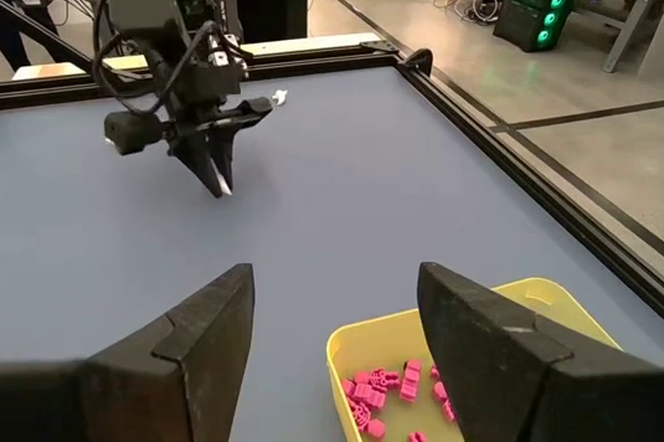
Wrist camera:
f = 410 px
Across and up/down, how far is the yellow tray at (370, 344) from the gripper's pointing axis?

right by 1.6 inches; down by 5.2 inches

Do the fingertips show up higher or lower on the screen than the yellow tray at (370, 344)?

higher

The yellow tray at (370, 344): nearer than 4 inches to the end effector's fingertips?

no

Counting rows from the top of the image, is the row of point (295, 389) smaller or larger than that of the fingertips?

larger

